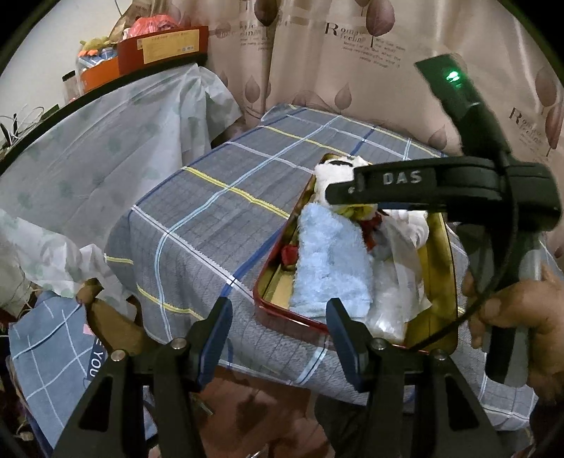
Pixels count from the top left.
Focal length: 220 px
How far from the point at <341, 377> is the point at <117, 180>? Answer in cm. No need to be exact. around 77 centimetres
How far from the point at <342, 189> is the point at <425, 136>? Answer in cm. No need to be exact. around 50 centimetres
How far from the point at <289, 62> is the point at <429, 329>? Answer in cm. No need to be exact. around 67 centimetres
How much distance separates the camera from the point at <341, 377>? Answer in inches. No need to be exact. around 6 inches
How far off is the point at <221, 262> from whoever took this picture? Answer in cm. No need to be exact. around 21 centimetres
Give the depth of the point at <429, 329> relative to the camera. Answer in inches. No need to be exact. around 7 inches
